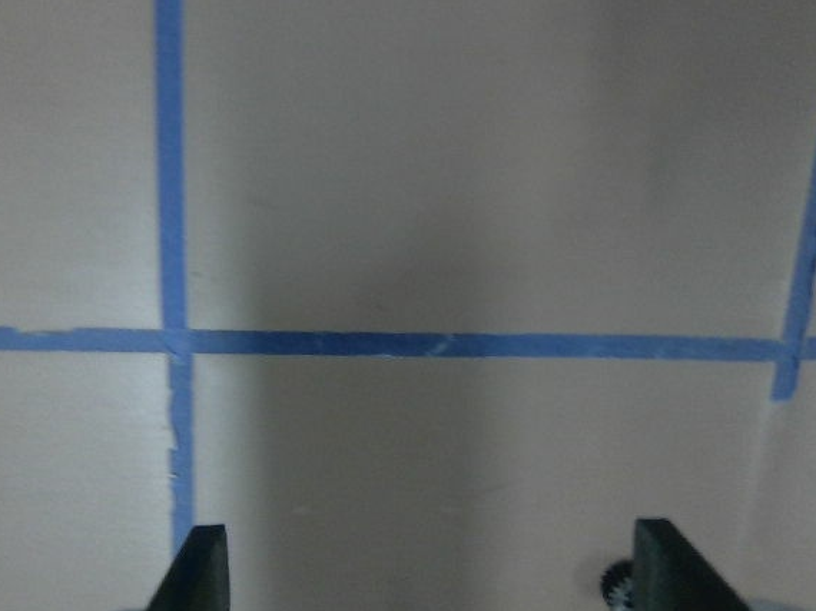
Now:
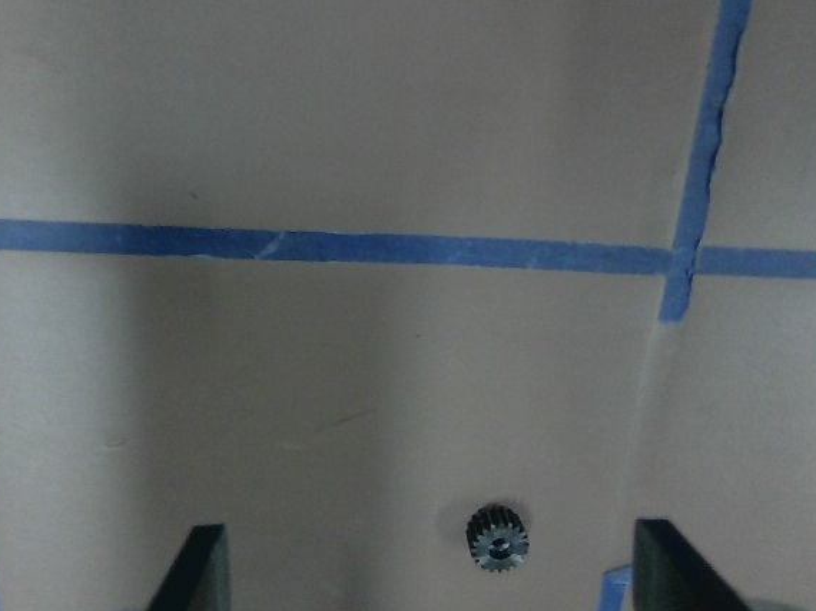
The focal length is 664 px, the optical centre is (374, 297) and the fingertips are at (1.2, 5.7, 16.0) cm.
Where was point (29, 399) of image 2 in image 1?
[235, 474]
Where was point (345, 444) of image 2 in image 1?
[497, 508]
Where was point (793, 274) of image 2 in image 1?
out of view
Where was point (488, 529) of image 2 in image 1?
[623, 582]
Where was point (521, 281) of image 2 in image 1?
[650, 369]
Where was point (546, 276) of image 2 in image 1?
[671, 365]
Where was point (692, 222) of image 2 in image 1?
[797, 317]
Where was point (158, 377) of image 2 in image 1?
[342, 454]
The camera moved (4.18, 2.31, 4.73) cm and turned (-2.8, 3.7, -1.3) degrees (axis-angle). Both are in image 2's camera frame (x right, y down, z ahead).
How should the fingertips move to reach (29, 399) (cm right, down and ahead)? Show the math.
Match in image 1: (235, 474)
Lens distortion: small
Without the rotation = (235, 474) rotated by (2.8, -3.7, 1.3) degrees = (188, 438)
Disparity in x = 188 - 29 = 159 px
Pixels from centre = 188 - 374 = -186 px
Depth = (focal length * move right - pixels from centre * move ahead) / disparity = (664 * 4.18 - (-186) * 4.73) / 159 = (2775.52 - (-879.78)) / 159 = 3655.3 / 159 = 23.0 cm
Right of the camera = (x - centre x) * depth / focal length = (29 - 374) * 23.0 / 664 = -12.0 cm
Down from the camera = (y - centre y) * depth / focal length = (399 - 297) * 23.0 / 664 = 3.5 cm
Offset = (right, down, depth) - fingertips = (-12.0, 3.5, 23.0) - (1.2, 5.7, 16.0) = (-13.2, -2.2, 7.0) cm
Between the fingers? no
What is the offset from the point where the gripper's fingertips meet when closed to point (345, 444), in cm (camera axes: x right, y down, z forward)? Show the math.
Match in image 1: (497, 508)
Lens distortion: small
Without the rotation = (497, 508) rotated by (2.8, -3.7, 1.3) degrees = (447, 473)
Disparity in x = 447 - 345 = 102 px
Pixels from centre = 447 - 374 = 73 px
Depth = (focal length * move right - pixels from centre * move ahead) / disparity = (664 * 4.18 - 73 * 4.73) / 102 = (2775.52 - 345.29) / 102 = 2430.23 / 102 = 23.8 cm
Right of the camera = (x - centre x) * depth / focal length = (345 - 374) * 23.8 / 664 = -1.0 cm
Down from the camera = (y - centre y) * depth / focal length = (444 - 297) * 23.8 / 664 = 5.3 cm
Offset = (right, down, depth) - fingertips = (-1.0, 5.3, 23.8) - (1.2, 5.7, 16.0) = (-2.2, -0.4, 7.8) cm
Between the fingers? no
